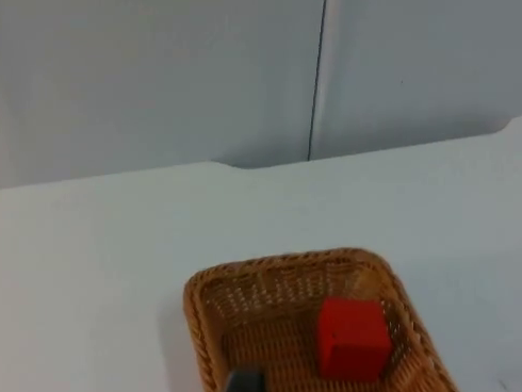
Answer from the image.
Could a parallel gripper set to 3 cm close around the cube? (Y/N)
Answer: N
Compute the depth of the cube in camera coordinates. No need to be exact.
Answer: The distance from the camera to the cube is 53 cm.
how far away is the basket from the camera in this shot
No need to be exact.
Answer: The basket is at a depth of 57 cm.
